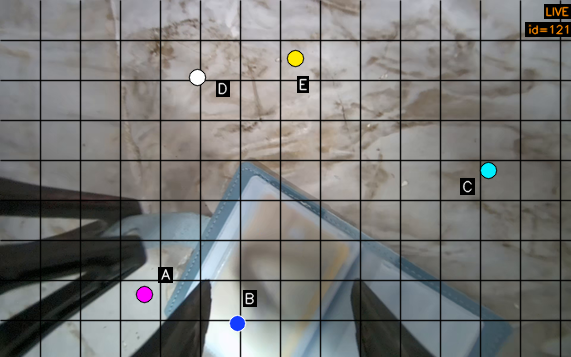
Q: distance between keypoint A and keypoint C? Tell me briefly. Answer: Best guess: 0.216m.
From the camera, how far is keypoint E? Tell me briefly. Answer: I'd estimate 0.126m.
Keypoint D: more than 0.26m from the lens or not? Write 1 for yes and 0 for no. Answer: 0
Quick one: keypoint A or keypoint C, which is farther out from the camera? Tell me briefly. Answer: I'd go with keypoint A.
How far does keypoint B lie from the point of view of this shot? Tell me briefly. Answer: 0.114m.
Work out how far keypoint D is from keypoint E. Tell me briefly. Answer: About 0.067m apart.
